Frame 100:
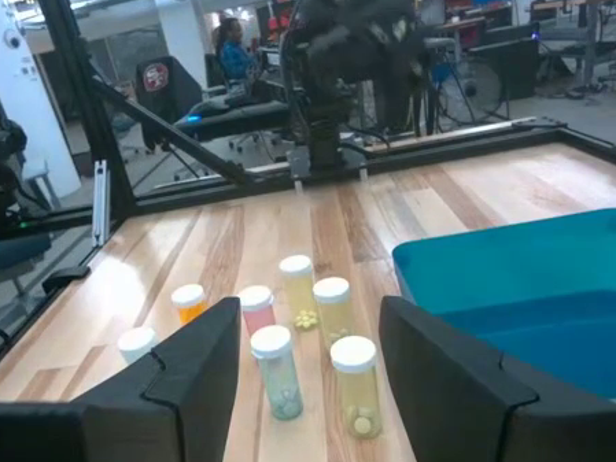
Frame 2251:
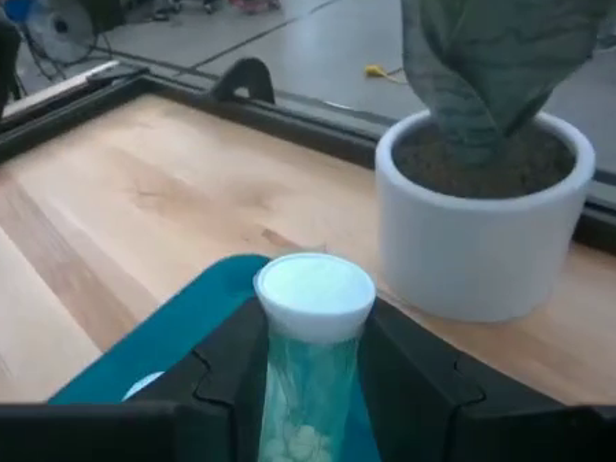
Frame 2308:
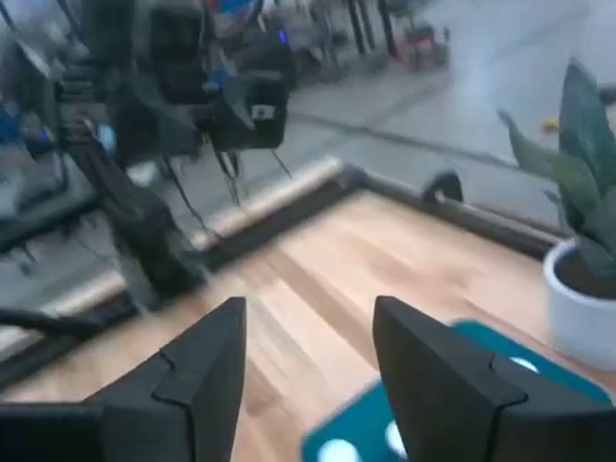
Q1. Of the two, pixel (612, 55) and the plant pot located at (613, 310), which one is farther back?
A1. Pixel (612, 55) is the farther one.

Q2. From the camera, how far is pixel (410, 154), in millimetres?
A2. Estimated at 2926 mm.

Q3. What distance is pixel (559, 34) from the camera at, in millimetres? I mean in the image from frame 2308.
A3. Estimated at 3931 mm.

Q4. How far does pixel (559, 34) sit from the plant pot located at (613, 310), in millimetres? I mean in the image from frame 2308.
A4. They're about 4361 mm apart.

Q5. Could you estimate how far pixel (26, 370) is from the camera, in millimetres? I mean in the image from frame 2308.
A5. The depth is 616 mm.

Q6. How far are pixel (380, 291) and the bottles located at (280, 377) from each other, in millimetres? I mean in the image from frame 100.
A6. It comes to 175 mm.

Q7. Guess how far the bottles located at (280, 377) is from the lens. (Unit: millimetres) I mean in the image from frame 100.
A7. About 285 mm.

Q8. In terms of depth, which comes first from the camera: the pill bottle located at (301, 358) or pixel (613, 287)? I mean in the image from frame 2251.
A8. Closer: the pill bottle located at (301, 358)

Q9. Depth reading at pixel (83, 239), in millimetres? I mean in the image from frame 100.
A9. About 700 mm from the camera.

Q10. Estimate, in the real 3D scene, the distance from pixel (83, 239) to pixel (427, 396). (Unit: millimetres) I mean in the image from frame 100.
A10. I'd say 729 mm.

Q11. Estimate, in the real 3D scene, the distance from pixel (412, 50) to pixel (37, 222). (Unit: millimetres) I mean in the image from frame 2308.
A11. That's roughly 4009 mm.

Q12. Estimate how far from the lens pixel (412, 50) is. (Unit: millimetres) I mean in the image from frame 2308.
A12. I'd say 4313 mm.

